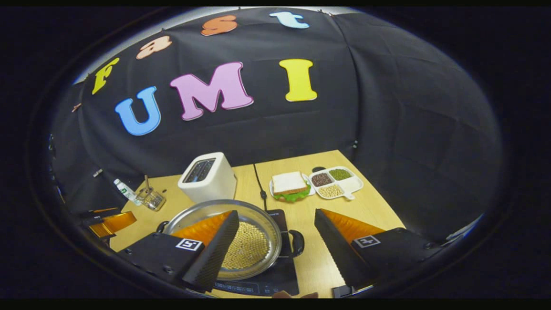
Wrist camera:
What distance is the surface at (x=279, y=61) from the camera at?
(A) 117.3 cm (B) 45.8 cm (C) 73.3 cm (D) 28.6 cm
B
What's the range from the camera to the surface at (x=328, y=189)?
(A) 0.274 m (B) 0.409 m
B
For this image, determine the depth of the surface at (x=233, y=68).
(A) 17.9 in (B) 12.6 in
A
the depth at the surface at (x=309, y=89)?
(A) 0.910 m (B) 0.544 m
B
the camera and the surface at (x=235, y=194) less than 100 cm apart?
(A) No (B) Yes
B
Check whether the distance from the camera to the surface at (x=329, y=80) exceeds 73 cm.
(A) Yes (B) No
B
